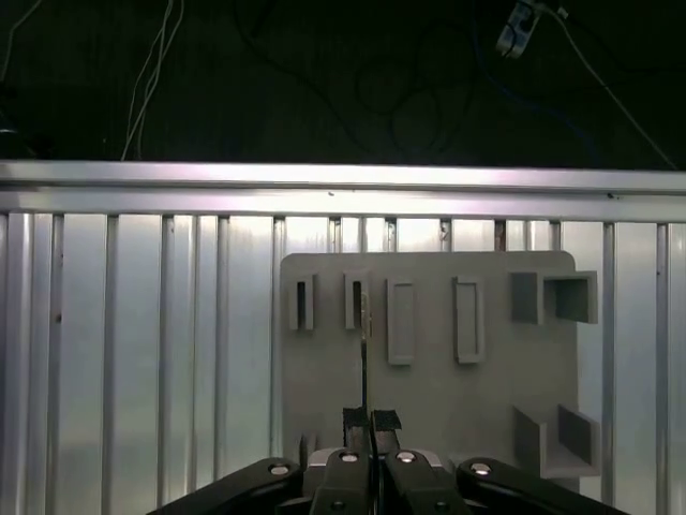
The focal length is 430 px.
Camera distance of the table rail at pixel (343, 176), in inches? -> 12.0 in.
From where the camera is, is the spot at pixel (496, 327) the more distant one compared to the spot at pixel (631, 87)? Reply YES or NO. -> NO.
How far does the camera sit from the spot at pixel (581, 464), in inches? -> 10.3 in.
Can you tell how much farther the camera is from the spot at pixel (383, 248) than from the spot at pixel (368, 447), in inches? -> 6.9 in.
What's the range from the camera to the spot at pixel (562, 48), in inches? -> 45.2 in.
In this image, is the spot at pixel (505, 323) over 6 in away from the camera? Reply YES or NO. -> YES.
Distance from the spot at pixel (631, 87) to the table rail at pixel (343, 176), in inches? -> 48.6 in.
